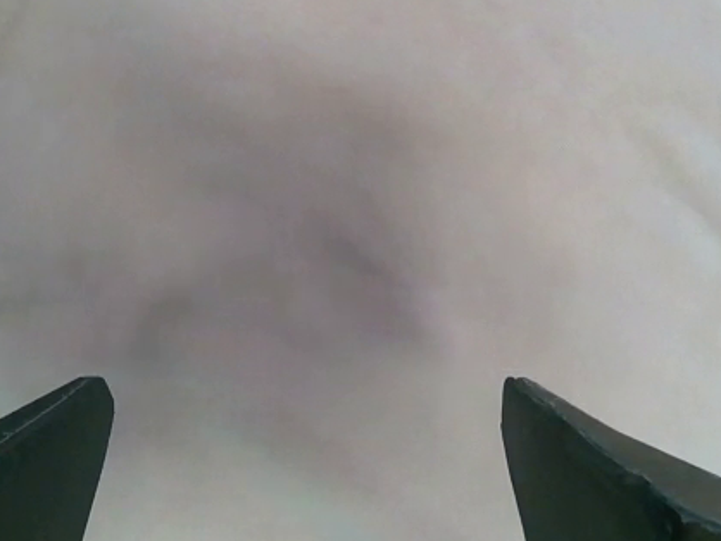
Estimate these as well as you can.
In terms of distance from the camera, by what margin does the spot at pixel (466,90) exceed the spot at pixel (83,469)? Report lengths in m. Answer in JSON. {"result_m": 0.036}
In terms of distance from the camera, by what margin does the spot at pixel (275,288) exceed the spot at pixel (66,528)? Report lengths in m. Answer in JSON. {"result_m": 0.048}
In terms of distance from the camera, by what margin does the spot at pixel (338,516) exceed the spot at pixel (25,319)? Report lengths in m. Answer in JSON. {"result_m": 0.032}
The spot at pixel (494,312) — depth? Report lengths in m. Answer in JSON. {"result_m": 0.182}
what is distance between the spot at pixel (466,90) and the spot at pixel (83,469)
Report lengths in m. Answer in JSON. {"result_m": 0.120}
